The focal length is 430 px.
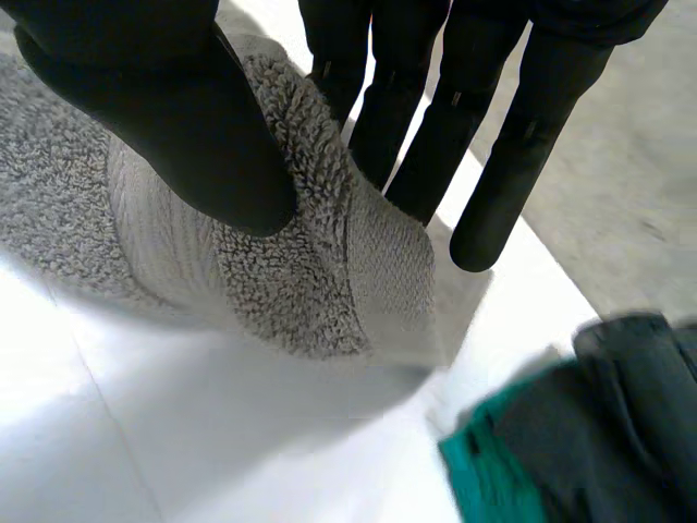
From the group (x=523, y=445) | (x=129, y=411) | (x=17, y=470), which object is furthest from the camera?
(x=523, y=445)

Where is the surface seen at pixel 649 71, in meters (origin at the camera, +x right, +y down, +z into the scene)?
(0.334, -0.204, 0.465)

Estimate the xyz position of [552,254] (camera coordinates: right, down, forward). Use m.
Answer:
(0.277, -0.005, 0.570)

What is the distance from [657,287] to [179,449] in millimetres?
553

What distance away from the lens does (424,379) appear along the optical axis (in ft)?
0.92

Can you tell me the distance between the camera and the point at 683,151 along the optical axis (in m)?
0.46

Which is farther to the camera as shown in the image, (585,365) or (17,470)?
(585,365)

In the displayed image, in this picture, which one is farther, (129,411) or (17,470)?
(129,411)

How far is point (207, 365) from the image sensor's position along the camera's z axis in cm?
20.0

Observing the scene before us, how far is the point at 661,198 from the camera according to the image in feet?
1.59

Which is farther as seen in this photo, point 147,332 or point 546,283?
point 546,283

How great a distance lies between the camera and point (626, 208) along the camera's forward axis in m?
0.51

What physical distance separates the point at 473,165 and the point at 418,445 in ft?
1.40

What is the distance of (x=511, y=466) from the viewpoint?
0.23m

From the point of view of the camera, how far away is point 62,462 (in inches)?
5.88

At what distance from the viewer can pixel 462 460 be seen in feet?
0.79

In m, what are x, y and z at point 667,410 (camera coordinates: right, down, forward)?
(0.139, 0.066, 0.183)

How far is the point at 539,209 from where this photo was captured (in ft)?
1.86

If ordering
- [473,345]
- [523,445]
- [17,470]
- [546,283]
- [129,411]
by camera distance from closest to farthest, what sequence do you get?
[17,470] < [129,411] < [523,445] < [473,345] < [546,283]

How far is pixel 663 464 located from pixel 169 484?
0.683 ft

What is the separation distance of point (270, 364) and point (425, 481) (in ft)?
0.36

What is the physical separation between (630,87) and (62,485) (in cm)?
59.8

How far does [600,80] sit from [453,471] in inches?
18.71
